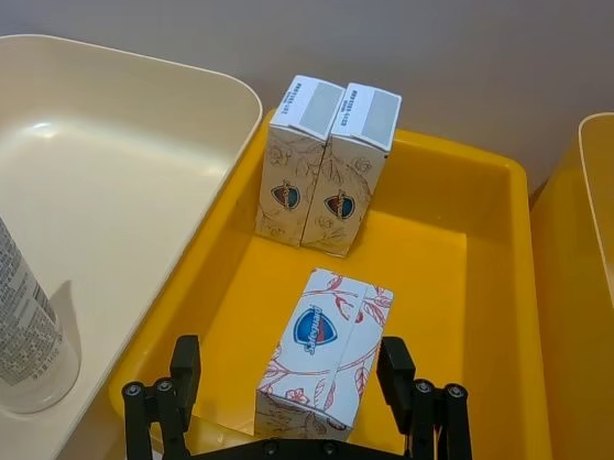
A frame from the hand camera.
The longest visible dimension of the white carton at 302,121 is 4.4 inches.
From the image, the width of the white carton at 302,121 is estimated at 1.3 inches.
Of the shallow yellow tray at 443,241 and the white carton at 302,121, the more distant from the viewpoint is the shallow yellow tray.
